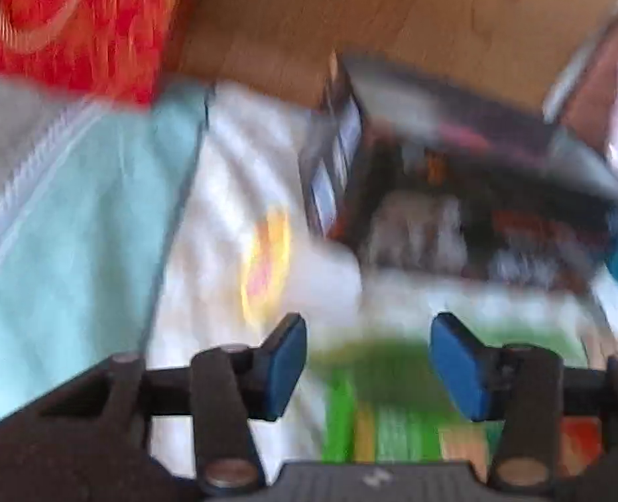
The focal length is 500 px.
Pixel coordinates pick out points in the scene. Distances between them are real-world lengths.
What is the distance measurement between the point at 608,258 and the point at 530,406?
10.61 inches

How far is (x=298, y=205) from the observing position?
294 mm

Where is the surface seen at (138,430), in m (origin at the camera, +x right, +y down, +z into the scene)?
(-0.030, 0.031, 0.078)

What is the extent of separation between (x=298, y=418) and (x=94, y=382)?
109mm

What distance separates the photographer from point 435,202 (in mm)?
240

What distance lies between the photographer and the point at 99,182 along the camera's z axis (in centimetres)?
24.2

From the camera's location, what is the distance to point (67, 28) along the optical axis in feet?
0.922

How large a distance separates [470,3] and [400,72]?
0.143 meters

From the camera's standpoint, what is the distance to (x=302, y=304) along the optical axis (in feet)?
0.685

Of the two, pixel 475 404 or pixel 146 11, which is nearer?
pixel 475 404

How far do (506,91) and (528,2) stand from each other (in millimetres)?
99

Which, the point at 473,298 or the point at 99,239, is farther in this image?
the point at 473,298

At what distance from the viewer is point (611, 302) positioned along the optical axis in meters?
0.313

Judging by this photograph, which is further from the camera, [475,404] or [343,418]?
[343,418]

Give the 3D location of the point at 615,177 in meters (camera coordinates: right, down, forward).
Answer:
(0.210, -0.048, 0.290)

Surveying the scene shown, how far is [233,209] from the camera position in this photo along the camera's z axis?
0.266 meters

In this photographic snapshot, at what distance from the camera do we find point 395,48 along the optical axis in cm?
41.8
